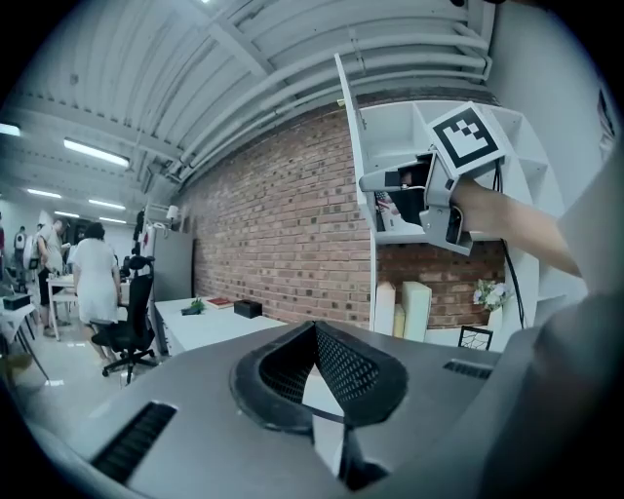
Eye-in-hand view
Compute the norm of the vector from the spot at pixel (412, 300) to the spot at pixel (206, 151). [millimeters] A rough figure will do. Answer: 2343 millimeters
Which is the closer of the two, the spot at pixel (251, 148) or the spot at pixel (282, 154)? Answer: the spot at pixel (282, 154)
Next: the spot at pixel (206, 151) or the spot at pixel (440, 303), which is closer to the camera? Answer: the spot at pixel (440, 303)
